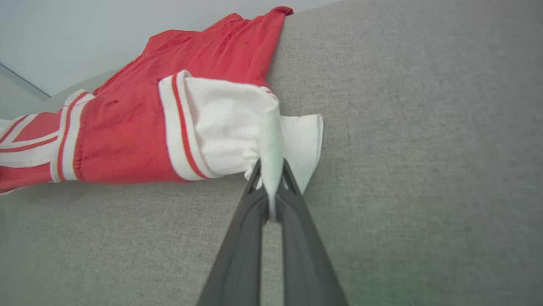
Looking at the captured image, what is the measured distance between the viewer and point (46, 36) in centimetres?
54.3

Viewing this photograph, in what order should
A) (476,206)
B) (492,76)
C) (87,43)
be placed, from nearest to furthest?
(476,206) < (492,76) < (87,43)

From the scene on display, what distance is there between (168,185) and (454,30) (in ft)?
0.90

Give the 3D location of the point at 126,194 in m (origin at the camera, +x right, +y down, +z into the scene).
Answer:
(-0.127, 0.039, 0.180)

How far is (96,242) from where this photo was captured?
0.547 ft

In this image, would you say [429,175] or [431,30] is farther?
[431,30]

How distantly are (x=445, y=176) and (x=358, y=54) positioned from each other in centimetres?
12.4

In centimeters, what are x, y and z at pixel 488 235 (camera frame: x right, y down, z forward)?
(10.9, 4.3, 9.6)

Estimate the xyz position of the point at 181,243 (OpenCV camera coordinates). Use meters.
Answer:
(-0.061, 0.065, 0.142)

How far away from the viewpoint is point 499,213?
9.9 centimetres

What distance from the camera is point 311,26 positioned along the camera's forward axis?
0.769 feet

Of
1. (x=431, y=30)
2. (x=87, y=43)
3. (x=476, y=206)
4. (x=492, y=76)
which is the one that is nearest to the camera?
(x=476, y=206)

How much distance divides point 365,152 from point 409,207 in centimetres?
4.0

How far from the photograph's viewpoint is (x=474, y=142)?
4.68 inches

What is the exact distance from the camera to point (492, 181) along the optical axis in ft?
0.35

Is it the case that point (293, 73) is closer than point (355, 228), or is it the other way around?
point (355, 228)

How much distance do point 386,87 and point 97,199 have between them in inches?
10.60

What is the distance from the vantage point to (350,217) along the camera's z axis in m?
0.12

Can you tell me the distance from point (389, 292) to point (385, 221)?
0.04 metres

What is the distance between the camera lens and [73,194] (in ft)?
0.67

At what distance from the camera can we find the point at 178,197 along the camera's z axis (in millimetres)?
160

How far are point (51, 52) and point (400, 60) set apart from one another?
35.62 inches

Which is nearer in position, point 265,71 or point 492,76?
point 492,76
